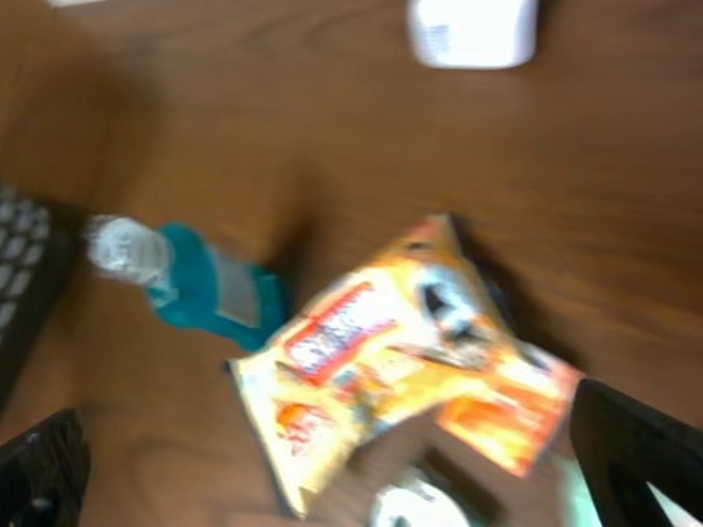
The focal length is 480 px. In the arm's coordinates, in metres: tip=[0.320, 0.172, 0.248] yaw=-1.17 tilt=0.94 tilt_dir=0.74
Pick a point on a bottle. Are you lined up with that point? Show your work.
Bottle: pixel (216, 293)
Spot straight below the gripper: (480, 470)
Gap right in the picture ≈ -0.147 m
Gap up in the picture ≈ 0.111 m
Picture right, in the arm's axes = (cos(yaw), sin(yaw)) = (cos(-1.17), sin(-1.17)) = (0.390, -0.921)
Picture up, in the arm's axes = (-sin(yaw), cos(yaw)) = (0.921, 0.390)
Move = gap right * picture right + gap up * picture up = -0.147 * (0.390, -0.921) + 0.111 * (0.921, 0.390) = (0.045, 0.179) m
Target = tip + move = (0.320, 0.172) + (0.045, 0.179) = (0.365, 0.351) m
Length of the move = sqrt(0.045^2 + 0.179^2) = 0.185 m
Lined up (within 0.02 m)? 0.185 >= 0.02, so no
